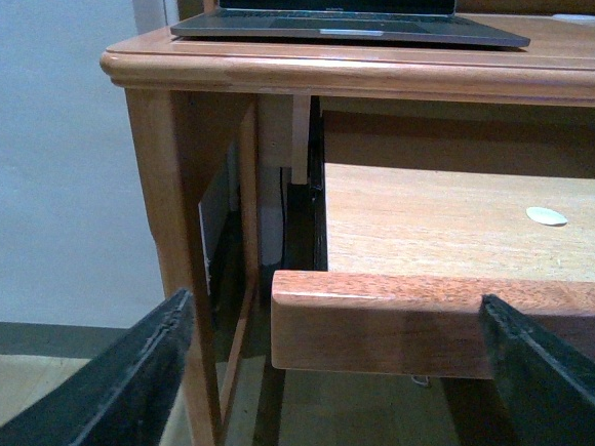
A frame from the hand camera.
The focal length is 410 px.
Approach-axis distance from fingertips to the small flat white disc, please. Give it in cm.
15.9
The small flat white disc sideways from the fingers: how far? Give it in cm. Positive means right.
+15.7
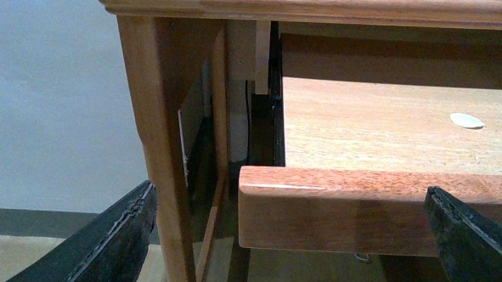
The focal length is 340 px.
Approach-axis distance from fingertips to the disc, please. Give it in cm.
16.4
The disc sideways from the fingers: how far? Give it in cm. Positive means right.
+16.1
